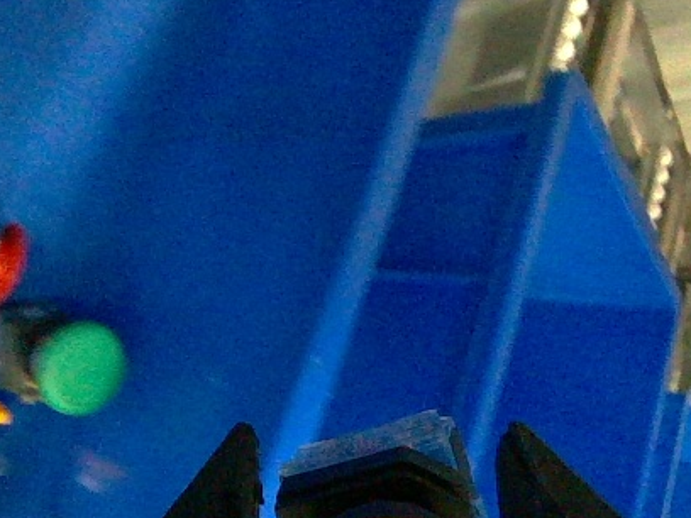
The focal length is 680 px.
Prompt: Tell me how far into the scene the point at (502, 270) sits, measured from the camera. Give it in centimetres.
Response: Estimated at 39.1 centimetres.

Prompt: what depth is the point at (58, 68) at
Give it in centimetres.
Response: Maybe 34.4 centimetres.

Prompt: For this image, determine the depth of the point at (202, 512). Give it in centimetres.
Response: 7.5 centimetres, roughly.

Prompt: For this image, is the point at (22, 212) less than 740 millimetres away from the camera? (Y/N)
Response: Y.

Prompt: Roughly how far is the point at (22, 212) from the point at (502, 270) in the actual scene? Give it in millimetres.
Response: Straight line: 257 millimetres.

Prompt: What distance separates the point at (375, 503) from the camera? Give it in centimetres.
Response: That's 9.0 centimetres.

